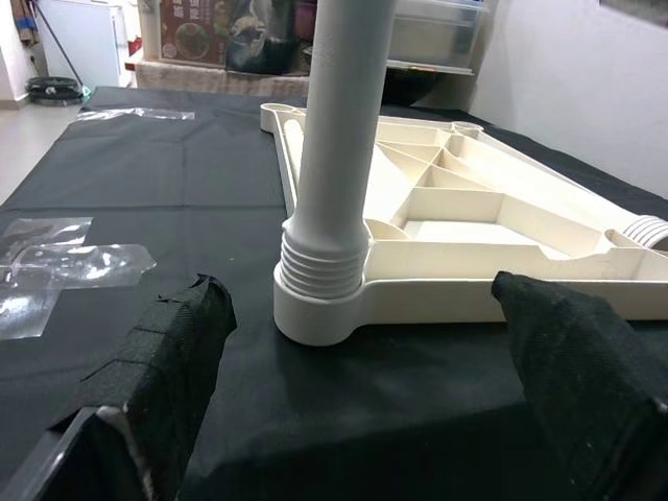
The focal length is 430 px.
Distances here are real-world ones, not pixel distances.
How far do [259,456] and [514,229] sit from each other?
14.30 inches

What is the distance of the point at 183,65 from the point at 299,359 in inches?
47.88

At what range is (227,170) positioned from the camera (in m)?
0.517

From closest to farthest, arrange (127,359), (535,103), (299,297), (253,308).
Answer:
(127,359) < (299,297) < (253,308) < (535,103)

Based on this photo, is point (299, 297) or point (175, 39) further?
point (175, 39)

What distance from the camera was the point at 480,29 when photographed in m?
1.088

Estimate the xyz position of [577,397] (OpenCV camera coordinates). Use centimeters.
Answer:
(4.2, 2.6, 7.3)

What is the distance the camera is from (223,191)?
461 mm

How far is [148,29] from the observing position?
117.6 centimetres

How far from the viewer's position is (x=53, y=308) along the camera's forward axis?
27.1cm

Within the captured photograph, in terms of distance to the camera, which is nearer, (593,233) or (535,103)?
(593,233)

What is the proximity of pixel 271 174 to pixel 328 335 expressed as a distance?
0.306 m

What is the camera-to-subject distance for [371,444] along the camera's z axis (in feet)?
0.717

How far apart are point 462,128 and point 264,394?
663mm

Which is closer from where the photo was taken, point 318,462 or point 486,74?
point 318,462

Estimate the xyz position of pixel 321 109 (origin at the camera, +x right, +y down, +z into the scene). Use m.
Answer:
(-0.007, -0.068, 0.208)

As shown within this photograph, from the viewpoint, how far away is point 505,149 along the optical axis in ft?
2.226

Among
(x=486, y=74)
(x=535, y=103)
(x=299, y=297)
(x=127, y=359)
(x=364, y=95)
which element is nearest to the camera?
(x=127, y=359)

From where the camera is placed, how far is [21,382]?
0.220 m

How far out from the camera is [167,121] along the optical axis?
666 millimetres

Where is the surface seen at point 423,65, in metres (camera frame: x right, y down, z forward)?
(0.207, -0.438, 1.019)

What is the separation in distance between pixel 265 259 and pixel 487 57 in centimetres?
98.0

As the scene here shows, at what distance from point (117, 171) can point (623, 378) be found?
51.2 centimetres
